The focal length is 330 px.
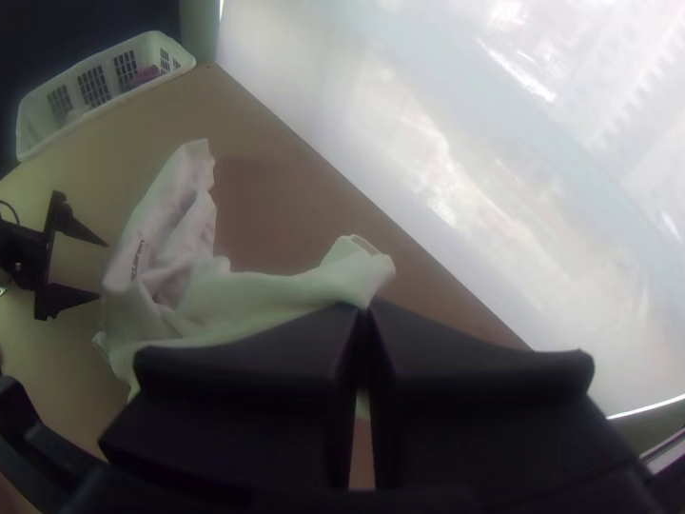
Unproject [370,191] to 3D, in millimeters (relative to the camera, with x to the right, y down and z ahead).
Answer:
(75, -176, 869)

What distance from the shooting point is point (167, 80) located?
651 millimetres

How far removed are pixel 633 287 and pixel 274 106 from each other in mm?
1106

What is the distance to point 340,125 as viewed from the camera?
2.664 ft

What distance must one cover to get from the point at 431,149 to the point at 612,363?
0.683 meters

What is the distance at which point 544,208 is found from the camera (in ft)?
1.721

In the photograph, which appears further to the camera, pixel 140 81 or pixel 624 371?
pixel 140 81

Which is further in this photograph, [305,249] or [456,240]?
[456,240]

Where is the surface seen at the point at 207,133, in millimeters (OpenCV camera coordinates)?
(-277, -240, 587)

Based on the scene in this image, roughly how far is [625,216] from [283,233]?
586mm

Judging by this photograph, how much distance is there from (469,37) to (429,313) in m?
0.473

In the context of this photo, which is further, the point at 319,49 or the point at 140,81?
the point at 140,81

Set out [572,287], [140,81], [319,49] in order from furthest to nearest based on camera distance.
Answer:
1. [140,81]
2. [319,49]
3. [572,287]

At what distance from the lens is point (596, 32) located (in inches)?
10.65

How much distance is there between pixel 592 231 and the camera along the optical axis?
1.534 ft

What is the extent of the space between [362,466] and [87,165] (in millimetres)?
720

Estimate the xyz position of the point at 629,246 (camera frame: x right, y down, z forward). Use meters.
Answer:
(0.508, -0.001, 0.417)

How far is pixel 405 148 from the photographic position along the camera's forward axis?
0.699 meters

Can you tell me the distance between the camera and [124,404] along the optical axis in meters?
0.344

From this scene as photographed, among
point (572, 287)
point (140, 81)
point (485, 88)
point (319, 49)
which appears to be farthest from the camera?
point (140, 81)

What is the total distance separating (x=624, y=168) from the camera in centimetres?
36.1

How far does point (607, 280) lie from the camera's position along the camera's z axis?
48.7 centimetres

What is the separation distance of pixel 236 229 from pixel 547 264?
600 millimetres
